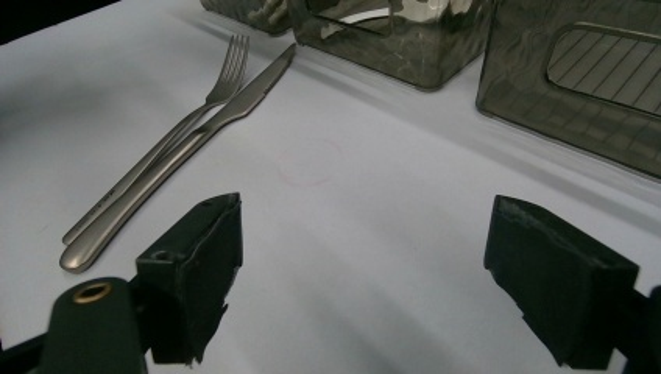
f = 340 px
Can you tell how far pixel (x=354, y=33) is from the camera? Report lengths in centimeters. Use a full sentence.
The photo places pixel (x=354, y=33) at a depth of 24.0 centimetres.
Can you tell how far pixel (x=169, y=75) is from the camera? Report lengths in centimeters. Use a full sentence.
The photo places pixel (x=169, y=75) at a depth of 30.2 centimetres.
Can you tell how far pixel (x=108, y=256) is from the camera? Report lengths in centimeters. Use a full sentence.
The photo places pixel (x=108, y=256) at a depth of 18.0 centimetres.
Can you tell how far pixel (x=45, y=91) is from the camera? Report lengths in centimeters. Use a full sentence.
The photo places pixel (x=45, y=91) at a depth of 32.1 centimetres.
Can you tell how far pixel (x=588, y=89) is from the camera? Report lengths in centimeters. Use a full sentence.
The photo places pixel (x=588, y=89) at a depth of 20.2 centimetres.
